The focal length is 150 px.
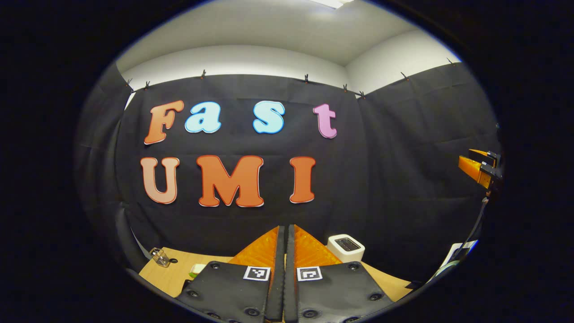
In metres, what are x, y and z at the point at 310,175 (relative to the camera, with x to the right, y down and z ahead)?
(0.125, 0.069, 0.749)

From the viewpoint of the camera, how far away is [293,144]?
2.473ft

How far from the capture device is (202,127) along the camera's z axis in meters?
0.640

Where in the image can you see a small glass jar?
(159, 257)

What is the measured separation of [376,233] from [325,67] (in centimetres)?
229.8

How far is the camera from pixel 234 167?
2.156 feet

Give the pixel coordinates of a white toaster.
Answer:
[345,247]

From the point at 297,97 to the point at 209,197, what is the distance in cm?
82.9

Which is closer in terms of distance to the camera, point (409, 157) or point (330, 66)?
point (409, 157)

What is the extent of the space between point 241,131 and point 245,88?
337mm

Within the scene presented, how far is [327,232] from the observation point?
74.2cm

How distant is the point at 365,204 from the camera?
0.825m

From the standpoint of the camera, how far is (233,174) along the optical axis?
0.646 m

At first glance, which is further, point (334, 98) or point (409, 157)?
point (334, 98)

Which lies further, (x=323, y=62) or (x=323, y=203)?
(x=323, y=62)

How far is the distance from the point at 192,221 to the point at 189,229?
0.212 feet

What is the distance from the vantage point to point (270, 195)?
683mm

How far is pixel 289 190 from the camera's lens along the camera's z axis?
71.1 centimetres

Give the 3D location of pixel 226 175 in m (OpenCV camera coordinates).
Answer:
(-0.286, 0.059, 0.636)
